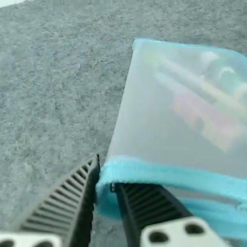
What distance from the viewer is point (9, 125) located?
0.738 ft

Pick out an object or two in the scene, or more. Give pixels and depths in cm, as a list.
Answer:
- pouch (189, 129): 19.0 cm

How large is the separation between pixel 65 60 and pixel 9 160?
0.396 ft

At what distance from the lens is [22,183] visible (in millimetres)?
197

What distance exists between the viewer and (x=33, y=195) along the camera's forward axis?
0.191 m

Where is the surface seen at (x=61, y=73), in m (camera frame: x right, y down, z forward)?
(-0.066, -0.054, 0.251)

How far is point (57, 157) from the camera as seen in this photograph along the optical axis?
0.205m

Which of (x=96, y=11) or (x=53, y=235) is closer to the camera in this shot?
(x=53, y=235)

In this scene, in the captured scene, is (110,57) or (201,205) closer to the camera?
(201,205)

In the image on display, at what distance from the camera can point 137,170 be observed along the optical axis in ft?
0.357

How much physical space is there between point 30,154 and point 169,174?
0.144 m

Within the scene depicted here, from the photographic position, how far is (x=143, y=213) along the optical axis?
88 millimetres

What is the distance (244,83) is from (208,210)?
137 millimetres

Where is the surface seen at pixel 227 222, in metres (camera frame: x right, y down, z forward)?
(0.055, 0.052, 0.121)

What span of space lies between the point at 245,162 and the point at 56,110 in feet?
0.564

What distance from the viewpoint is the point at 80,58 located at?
259mm

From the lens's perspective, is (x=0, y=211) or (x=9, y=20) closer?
(x=0, y=211)

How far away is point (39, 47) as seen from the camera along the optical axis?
0.899ft
